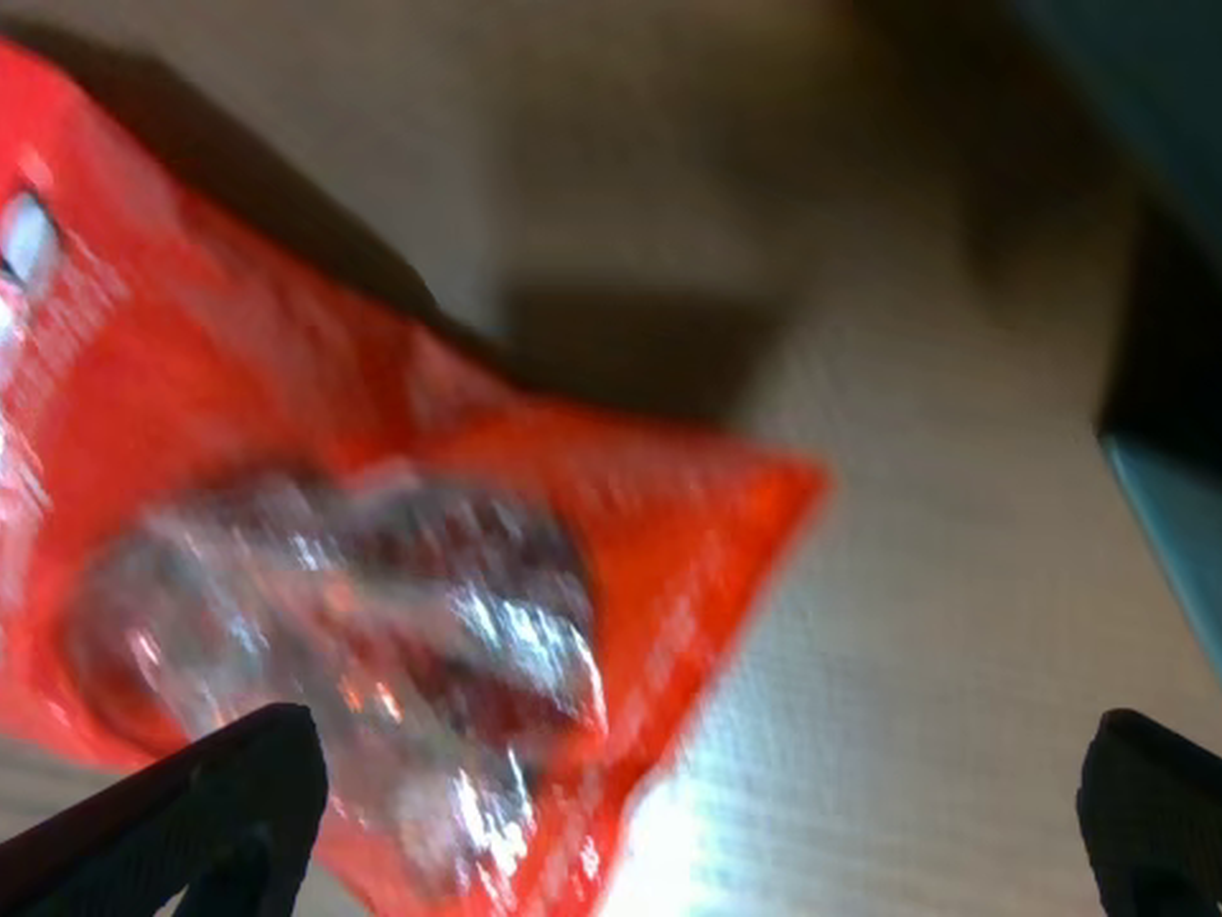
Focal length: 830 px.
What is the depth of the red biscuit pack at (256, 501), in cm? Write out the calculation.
Actual size ≈ 8.6 cm
Endpoints: (116, 768), (362, 299)
Apparent size = √((362 - 116)² + (768 - 299)²) = 530 px
Depth = focal length · actual size / apparent size = 830 · 8.6 / 530 = 13.5 cm
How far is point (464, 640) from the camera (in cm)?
12.2
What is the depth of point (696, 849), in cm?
17.9
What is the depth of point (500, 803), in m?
0.129
